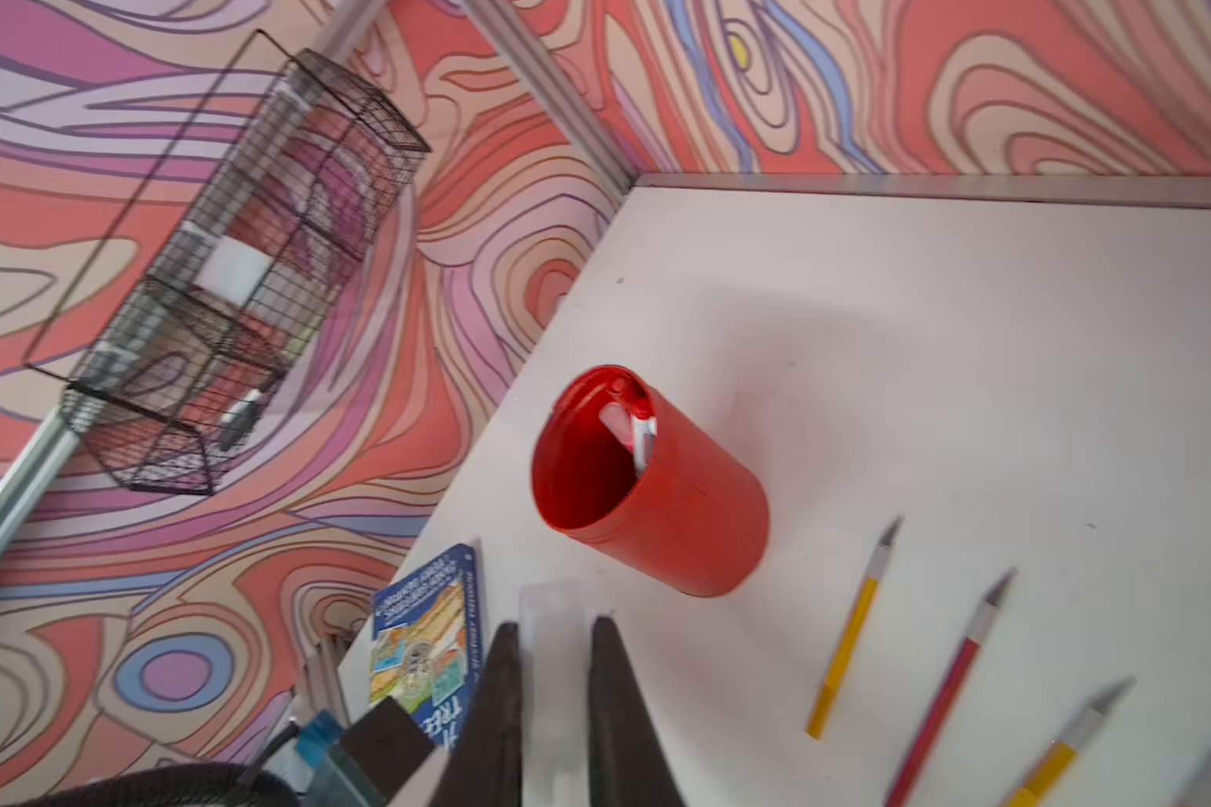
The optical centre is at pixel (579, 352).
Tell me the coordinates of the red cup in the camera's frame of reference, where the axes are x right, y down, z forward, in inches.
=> [2.8, 3.8, 12.4]
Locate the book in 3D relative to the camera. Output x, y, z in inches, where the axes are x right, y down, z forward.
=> [-5.3, 10.8, 20.8]
